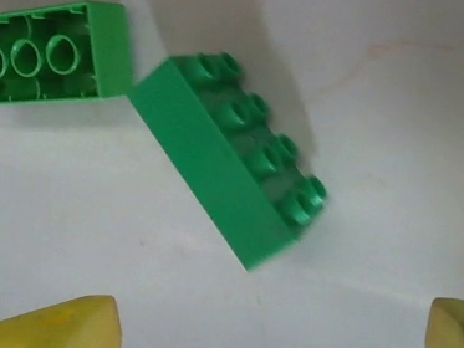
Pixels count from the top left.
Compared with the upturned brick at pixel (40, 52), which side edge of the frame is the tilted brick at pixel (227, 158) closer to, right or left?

right

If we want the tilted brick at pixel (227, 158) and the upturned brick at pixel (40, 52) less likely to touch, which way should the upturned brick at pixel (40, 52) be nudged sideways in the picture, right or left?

left

